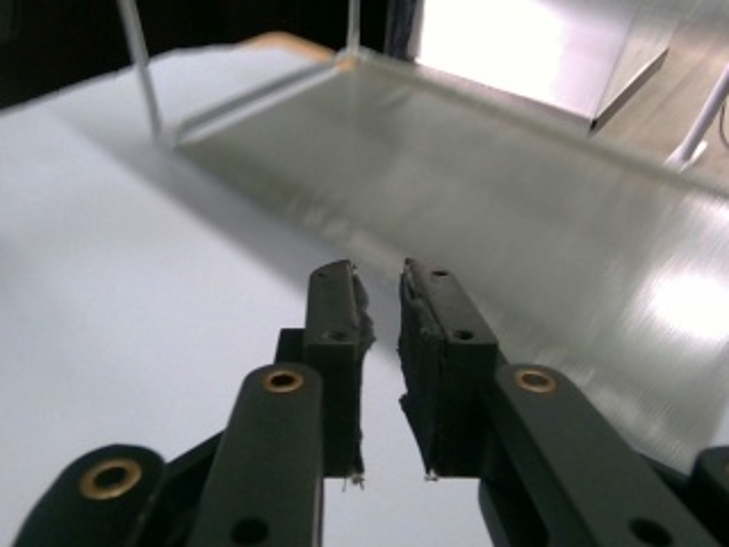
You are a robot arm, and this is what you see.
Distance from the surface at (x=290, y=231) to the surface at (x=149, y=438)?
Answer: Approx. 17.1 centimeters
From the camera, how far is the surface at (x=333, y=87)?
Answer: Approx. 51.0 centimeters
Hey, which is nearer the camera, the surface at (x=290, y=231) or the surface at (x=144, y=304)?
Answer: The surface at (x=144, y=304)
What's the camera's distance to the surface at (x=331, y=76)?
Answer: Approx. 52.9 centimeters
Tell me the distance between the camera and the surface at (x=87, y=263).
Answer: Approx. 33.2 centimeters
